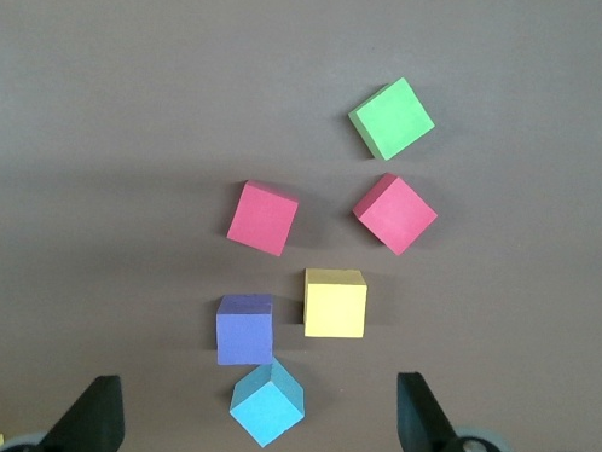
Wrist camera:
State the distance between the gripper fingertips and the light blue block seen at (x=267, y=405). 38.4 centimetres
